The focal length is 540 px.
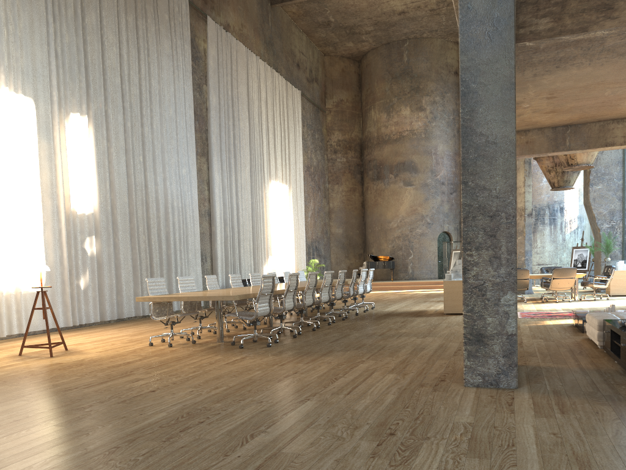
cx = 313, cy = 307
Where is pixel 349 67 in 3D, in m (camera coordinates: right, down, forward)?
(1.84, -12.12, 27.16)

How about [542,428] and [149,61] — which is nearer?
[542,428]

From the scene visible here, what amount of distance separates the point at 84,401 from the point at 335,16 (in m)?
22.3

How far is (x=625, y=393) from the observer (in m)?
4.30

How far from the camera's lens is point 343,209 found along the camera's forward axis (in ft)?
89.9

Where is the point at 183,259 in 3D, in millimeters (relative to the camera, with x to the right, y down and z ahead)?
(-3541, -1322, 14645)

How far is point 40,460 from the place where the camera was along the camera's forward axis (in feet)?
10.5

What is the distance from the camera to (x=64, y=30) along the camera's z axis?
424 inches

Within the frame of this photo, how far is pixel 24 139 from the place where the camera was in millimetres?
9873

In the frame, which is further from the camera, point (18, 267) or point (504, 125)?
point (18, 267)

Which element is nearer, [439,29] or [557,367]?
[557,367]

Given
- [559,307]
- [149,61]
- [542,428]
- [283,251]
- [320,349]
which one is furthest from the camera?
[283,251]

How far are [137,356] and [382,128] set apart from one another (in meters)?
21.8

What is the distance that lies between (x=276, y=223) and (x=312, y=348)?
45.6 ft

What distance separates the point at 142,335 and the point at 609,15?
8.02m

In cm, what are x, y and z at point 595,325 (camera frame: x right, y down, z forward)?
(341, 21, 649)

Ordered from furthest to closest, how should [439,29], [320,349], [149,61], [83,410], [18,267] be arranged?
[439,29] → [149,61] → [18,267] → [320,349] → [83,410]

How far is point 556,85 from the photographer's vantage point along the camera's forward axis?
8582mm

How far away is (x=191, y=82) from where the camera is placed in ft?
49.8

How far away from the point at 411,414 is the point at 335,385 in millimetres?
1163

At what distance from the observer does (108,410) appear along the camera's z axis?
4334mm

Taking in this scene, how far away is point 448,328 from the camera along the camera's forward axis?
356 inches

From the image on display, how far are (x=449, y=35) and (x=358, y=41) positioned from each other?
13.7 ft
